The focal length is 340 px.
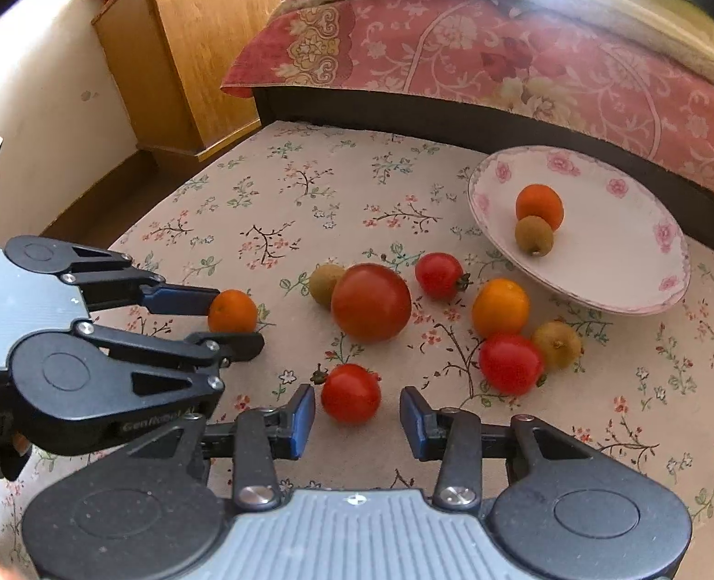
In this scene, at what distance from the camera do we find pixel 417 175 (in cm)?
29.7

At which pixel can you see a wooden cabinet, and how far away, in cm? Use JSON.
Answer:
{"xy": [200, 68], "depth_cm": 60.4}

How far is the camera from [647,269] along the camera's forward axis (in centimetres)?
18.3

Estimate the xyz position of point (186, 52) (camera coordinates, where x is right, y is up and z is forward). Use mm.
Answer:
(-371, 533, 553)

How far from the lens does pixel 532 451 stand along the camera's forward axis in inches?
2.62

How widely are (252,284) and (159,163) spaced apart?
3.233 ft

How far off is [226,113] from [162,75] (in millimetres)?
201

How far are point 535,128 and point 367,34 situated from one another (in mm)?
202

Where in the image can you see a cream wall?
(53, 118)

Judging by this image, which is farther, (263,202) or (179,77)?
(179,77)

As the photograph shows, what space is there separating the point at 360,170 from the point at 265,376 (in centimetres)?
21.2

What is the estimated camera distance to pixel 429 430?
96 mm

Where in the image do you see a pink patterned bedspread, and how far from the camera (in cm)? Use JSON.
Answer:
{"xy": [515, 54], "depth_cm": 23.2}

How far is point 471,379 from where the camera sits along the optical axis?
171 mm

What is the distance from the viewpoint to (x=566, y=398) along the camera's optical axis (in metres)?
0.15

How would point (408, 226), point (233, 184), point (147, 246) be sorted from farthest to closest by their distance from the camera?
point (233, 184)
point (147, 246)
point (408, 226)

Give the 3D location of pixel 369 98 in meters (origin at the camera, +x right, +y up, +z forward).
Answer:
(0.014, 0.213, 0.339)

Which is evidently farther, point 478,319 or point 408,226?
point 408,226

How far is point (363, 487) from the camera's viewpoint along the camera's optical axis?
0.469 feet

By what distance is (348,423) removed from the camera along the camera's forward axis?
0.15 meters
